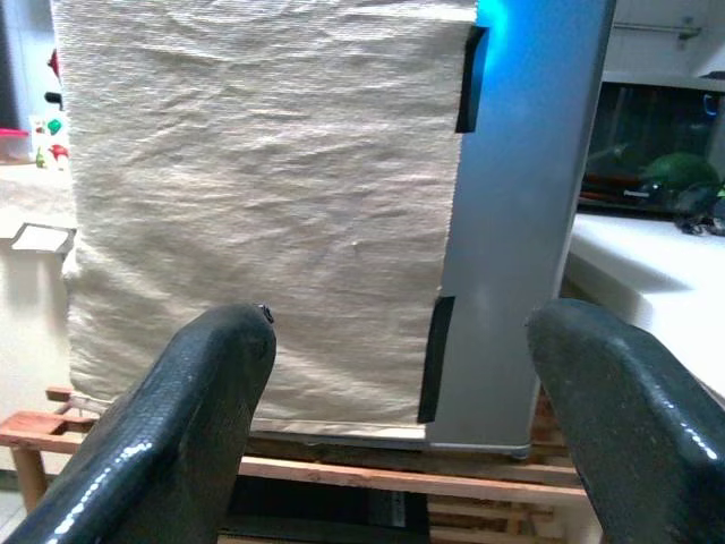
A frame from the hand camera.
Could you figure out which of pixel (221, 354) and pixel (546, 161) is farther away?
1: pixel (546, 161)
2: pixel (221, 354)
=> 1
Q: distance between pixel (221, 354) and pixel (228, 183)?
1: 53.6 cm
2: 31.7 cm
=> 2
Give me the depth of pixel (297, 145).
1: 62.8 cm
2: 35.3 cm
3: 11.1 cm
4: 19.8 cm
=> 2
